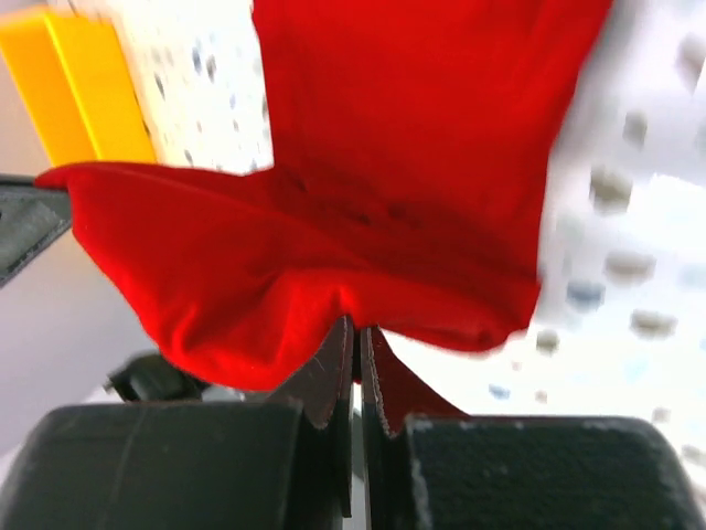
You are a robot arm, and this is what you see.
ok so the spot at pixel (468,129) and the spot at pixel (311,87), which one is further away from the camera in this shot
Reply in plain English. the spot at pixel (311,87)
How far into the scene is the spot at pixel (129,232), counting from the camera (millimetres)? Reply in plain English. I'd estimate 188 mm.
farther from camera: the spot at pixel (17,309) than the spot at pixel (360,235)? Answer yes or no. Yes
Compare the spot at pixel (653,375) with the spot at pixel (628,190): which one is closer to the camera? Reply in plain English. Should be the spot at pixel (628,190).
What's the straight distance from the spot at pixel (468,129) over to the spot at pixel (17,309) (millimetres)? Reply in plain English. My estimate is 744 mm.
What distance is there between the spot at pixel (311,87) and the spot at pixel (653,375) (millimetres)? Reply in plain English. Close to 255 mm.
